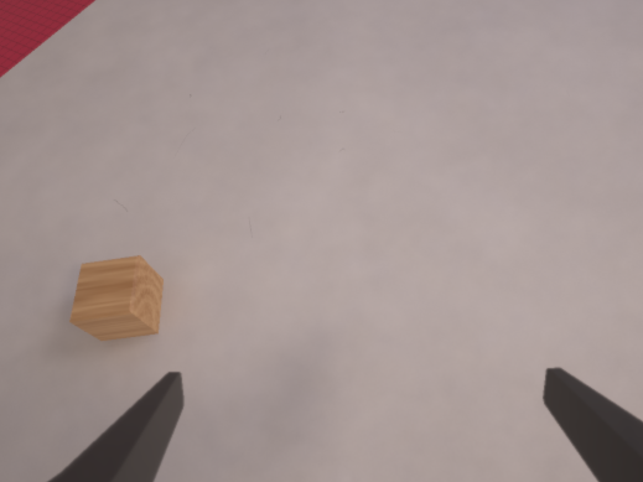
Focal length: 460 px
Distance from camera: which is greater, the spot at pixel (540, 331) or the spot at pixel (88, 245)?
Answer: The spot at pixel (88, 245)
From the camera, how far is the cube at (118, 299)? Report lengths in cm. A rough figure will do.
Answer: 22 cm
which one is more distant the spot at pixel (362, 73) or the spot at pixel (605, 248)
Answer: The spot at pixel (362, 73)
In this picture, how far from the camera is the spot at pixel (214, 20)? Report lengths in cm. A rough figure will do.
Answer: 37 cm
How far does the spot at pixel (414, 87) lie from the point of view of this shot? Report lengths in cm. A rough figure will do.
Answer: 31 cm
